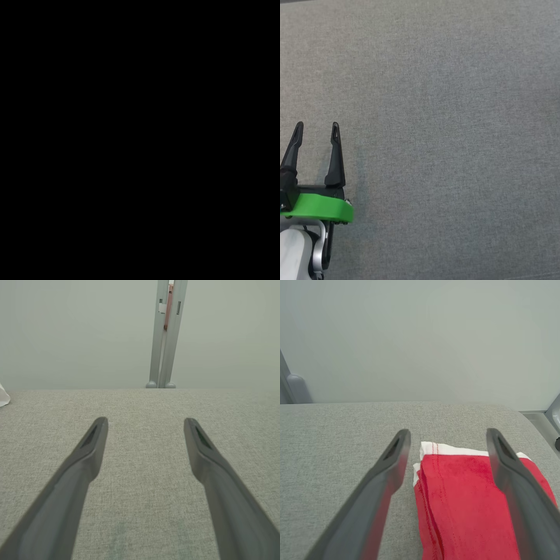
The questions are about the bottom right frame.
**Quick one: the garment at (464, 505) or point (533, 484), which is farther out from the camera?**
the garment at (464, 505)

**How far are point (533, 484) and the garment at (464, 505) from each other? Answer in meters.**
0.110 m

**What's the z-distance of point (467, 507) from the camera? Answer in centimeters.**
16.8 cm

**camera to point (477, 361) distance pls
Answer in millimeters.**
589 mm

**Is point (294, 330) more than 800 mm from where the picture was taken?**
no

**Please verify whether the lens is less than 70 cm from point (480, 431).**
yes

